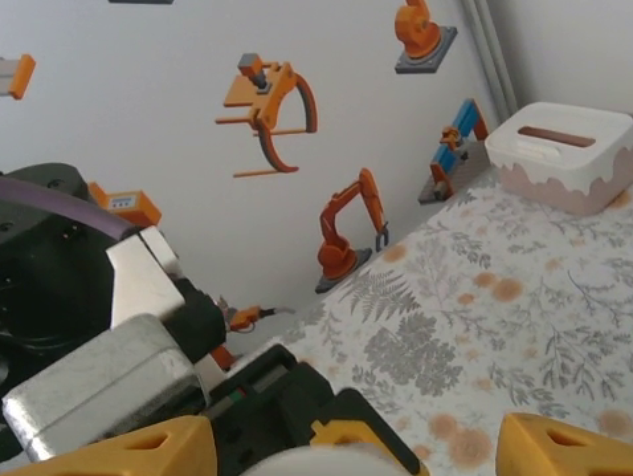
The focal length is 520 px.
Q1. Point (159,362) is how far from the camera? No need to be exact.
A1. 14 centimeters

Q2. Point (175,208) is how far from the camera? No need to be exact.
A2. 78 centimeters

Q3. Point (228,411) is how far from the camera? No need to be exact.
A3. 19 centimeters

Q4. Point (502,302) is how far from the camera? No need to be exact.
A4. 65 centimeters

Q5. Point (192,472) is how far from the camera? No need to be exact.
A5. 8 centimeters

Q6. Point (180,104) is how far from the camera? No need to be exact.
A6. 73 centimeters

